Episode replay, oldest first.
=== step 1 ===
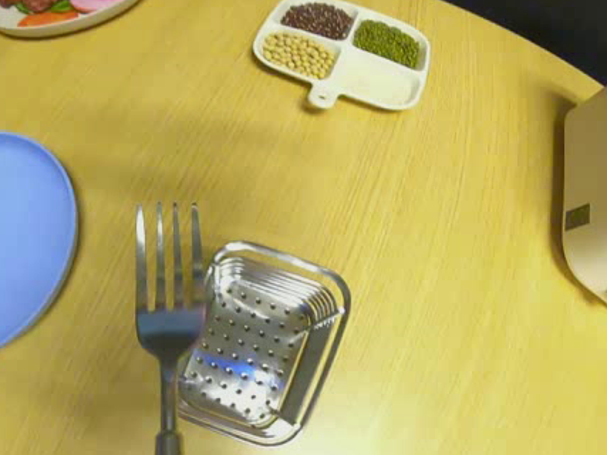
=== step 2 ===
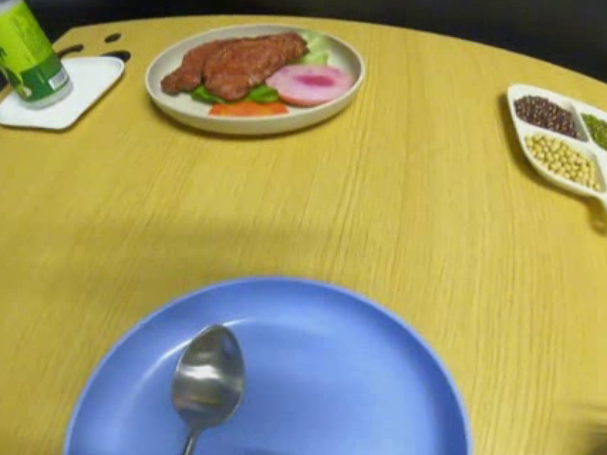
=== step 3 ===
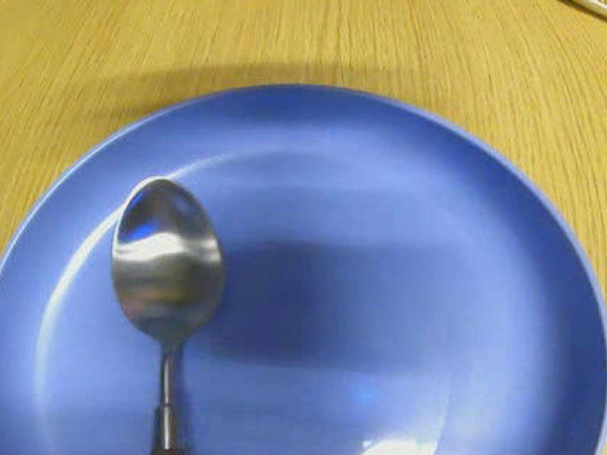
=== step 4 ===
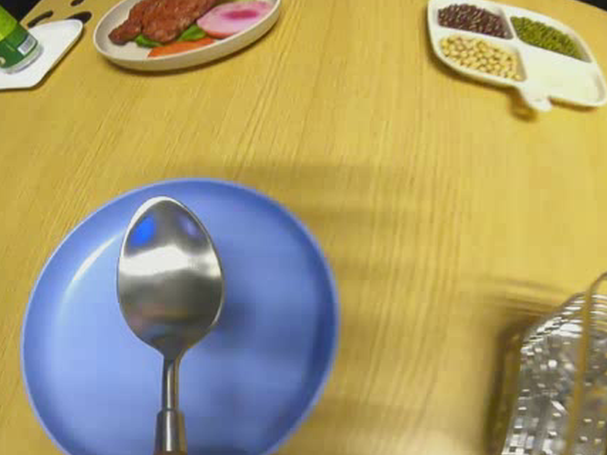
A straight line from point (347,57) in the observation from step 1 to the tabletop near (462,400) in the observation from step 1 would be 35.3cm long.
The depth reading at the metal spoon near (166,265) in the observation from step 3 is 14.1cm.
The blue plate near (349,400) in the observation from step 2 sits 22.5cm from the camera.
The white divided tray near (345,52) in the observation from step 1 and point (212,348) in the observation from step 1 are 33.9cm apart.
